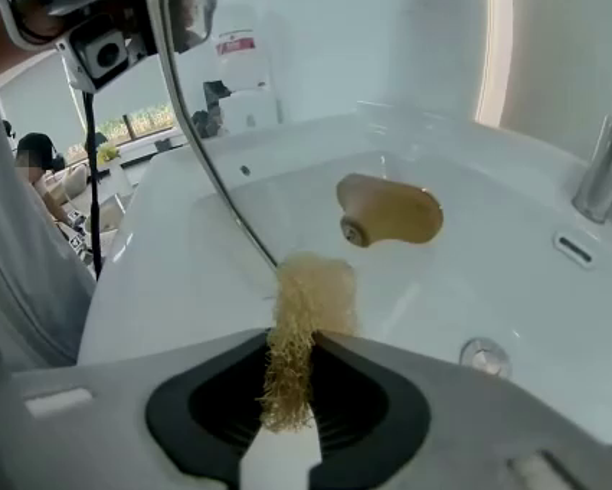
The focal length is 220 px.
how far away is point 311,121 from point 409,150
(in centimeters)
23.9 cm

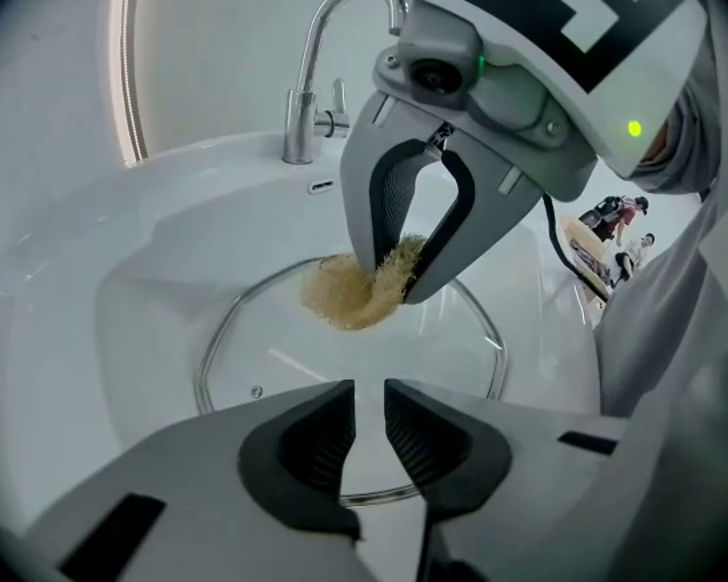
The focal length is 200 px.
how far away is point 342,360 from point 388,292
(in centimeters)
15.0 cm

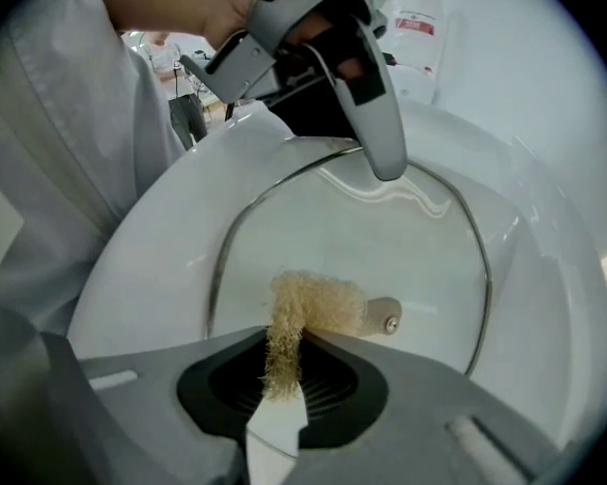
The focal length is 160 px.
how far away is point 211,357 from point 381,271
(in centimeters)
17.9 cm

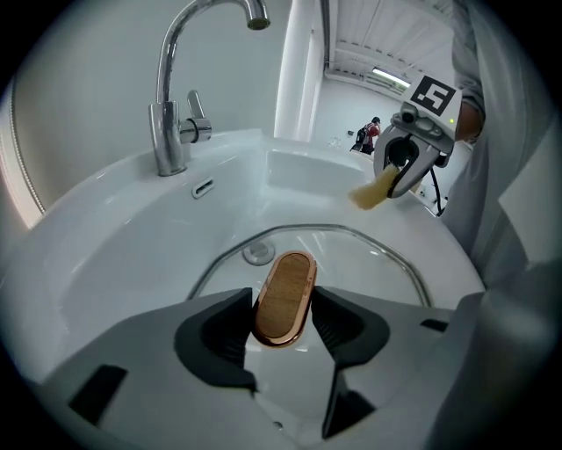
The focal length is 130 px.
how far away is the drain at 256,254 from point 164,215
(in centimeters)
17.0 cm

